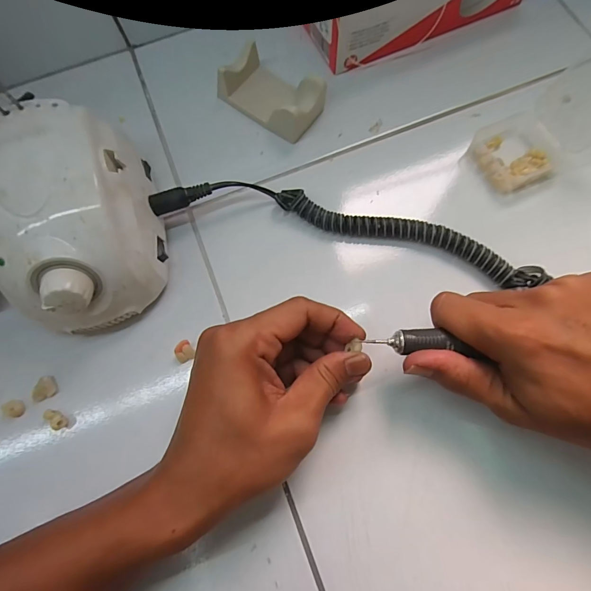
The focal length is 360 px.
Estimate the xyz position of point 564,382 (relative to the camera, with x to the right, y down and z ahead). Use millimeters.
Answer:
(135, 44, 182)

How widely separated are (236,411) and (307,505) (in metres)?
0.10

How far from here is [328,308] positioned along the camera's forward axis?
8.85 inches

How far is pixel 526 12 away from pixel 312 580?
0.52 meters

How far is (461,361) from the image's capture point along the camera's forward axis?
0.693ft

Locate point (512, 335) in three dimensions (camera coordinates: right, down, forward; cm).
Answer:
(11.4, 2.1, 19.0)

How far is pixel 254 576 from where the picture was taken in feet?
0.74

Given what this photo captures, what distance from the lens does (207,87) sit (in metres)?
0.34

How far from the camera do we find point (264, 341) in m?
0.20

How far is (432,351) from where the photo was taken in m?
0.22

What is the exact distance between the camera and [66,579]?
0.17 meters

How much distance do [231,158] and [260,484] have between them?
0.26m

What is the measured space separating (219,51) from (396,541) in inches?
17.09

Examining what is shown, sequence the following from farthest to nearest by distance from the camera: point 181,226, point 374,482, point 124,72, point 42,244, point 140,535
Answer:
1. point 124,72
2. point 181,226
3. point 374,482
4. point 42,244
5. point 140,535

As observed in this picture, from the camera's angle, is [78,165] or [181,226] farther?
[181,226]

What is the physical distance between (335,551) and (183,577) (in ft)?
0.31

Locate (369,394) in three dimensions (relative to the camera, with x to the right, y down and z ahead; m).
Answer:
(0.052, 0.069, 0.253)

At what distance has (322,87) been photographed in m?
0.30

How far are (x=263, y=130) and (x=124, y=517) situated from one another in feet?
0.99

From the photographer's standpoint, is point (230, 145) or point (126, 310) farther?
point (230, 145)

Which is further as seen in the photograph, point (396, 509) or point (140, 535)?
point (396, 509)

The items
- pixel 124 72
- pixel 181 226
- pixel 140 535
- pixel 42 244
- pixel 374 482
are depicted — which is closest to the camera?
pixel 140 535

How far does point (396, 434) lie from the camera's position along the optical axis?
0.24m
